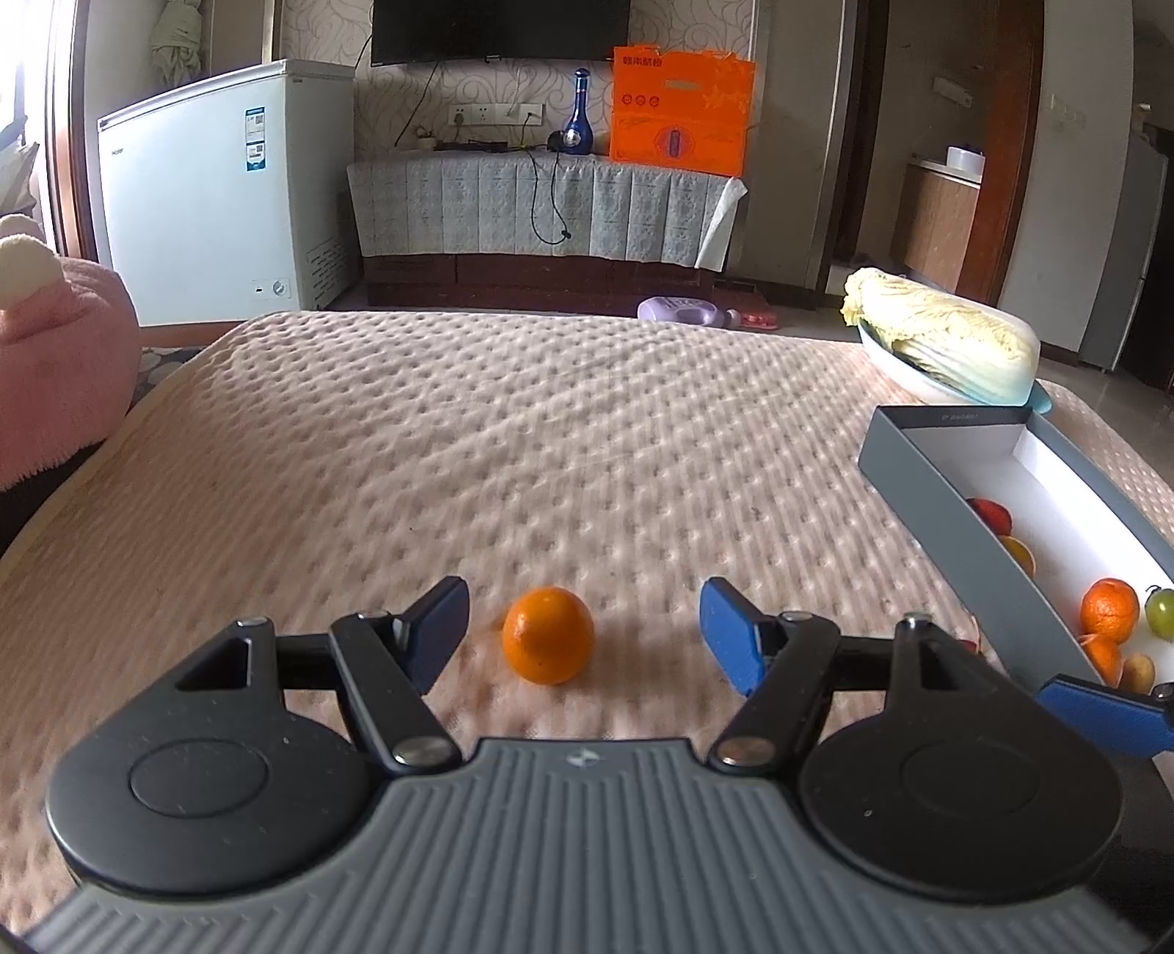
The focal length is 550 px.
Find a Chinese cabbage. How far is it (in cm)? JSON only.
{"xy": [946, 346], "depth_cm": 38.7}
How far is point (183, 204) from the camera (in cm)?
124.7
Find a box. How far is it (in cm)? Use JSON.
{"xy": [924, 470], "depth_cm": 24.4}
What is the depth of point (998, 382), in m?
0.36
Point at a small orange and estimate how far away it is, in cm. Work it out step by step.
Location: (547, 635)
Edge pixels: (500, 636), (595, 636)
Apparent span = 595 - 500 = 95 px
True span ≈ 3.2 cm
Distance = focal length × true span / apparent span = 550 × 3.2 / 95 = 18.5 cm
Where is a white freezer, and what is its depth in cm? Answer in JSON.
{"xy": [228, 213], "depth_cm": 129.3}
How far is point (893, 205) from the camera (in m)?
2.89
